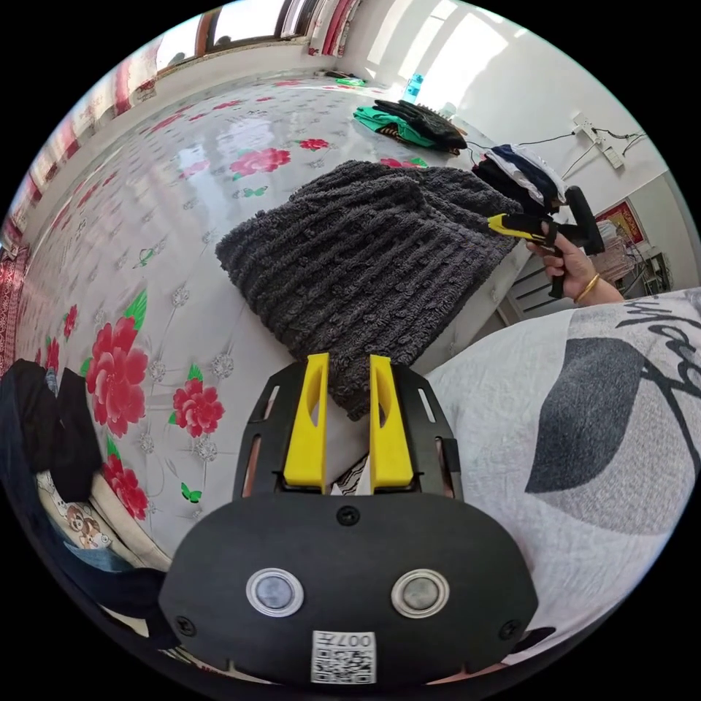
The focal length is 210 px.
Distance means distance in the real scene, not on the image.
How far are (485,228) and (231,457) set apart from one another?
2.208 ft

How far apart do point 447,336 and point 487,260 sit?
0.188 metres

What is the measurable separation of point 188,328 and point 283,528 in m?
0.328

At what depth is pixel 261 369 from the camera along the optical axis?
10.83 inches

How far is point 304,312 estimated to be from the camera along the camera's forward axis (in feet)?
0.781

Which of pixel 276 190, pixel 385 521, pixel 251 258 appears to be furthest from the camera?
pixel 276 190

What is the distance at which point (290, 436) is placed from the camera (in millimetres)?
74

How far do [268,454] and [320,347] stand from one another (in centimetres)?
17.7

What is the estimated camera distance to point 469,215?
363 mm

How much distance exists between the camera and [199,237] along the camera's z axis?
25.9cm

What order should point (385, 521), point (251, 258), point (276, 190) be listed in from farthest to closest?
point (276, 190) > point (251, 258) > point (385, 521)

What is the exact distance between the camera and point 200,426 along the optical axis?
9.60 inches

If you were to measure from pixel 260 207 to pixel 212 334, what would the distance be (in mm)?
248

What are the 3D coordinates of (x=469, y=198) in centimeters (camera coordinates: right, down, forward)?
(27.7, -37.7, 35.8)

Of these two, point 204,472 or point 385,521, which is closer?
point 385,521

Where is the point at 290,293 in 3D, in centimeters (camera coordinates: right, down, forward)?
(-7.5, -7.6, 23.5)

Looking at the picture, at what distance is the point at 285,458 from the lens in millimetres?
66

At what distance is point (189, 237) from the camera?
25.1 cm

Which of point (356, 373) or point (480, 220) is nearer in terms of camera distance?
point (356, 373)

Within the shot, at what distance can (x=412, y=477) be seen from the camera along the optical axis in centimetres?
6.2

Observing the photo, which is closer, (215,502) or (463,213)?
(215,502)

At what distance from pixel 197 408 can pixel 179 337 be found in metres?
0.112

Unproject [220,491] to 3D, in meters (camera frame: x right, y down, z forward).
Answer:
(-0.204, 0.206, 0.234)
